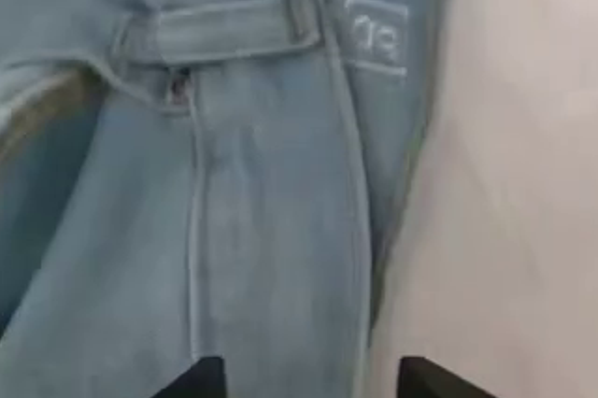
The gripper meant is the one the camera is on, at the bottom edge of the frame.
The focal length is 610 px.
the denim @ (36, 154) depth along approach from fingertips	7.0 cm
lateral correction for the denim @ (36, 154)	7.1 cm left
